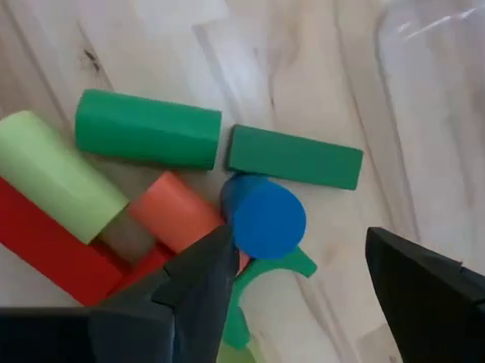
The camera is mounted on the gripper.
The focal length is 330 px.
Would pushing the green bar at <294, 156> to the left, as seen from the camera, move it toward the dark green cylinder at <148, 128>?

yes

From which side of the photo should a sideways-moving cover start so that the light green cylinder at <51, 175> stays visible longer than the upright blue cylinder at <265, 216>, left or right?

right

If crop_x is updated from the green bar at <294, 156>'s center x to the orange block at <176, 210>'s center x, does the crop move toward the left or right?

left

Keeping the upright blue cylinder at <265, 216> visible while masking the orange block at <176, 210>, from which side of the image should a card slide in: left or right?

left

